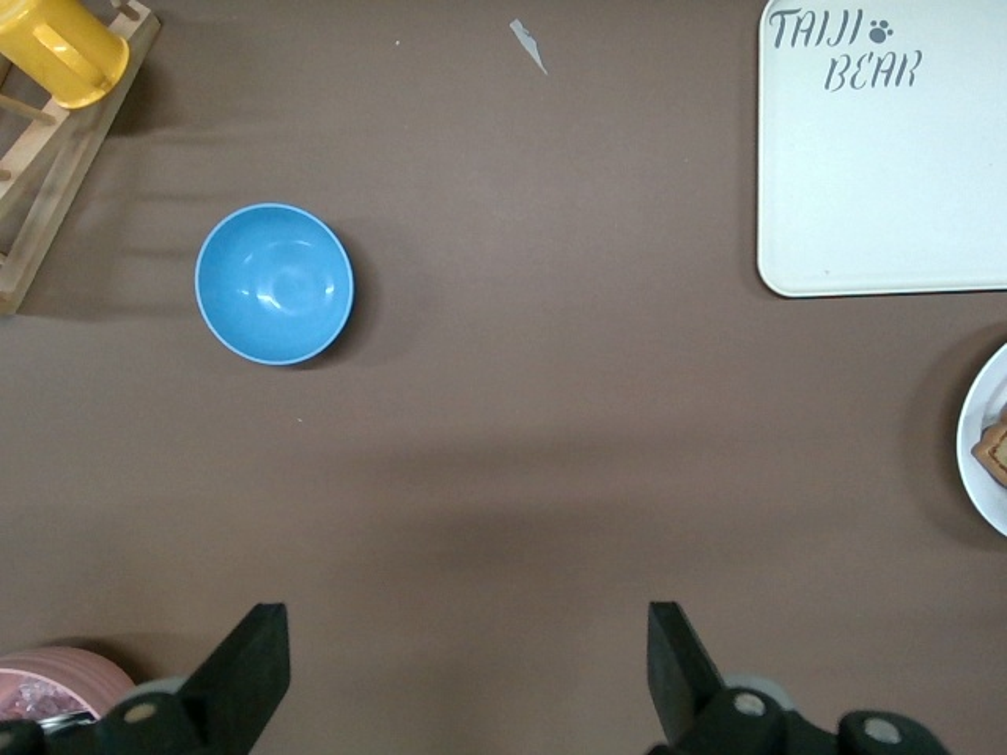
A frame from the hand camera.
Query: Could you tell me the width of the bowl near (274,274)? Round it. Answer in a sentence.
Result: Edge to edge, the bowl near (274,274) spans 5 in.
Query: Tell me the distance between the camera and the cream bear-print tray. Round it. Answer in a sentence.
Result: The distance from the camera to the cream bear-print tray is 21 in.
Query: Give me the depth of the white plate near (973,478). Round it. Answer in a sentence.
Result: From the viewpoint of this photo, the white plate near (973,478) is 22 in away.
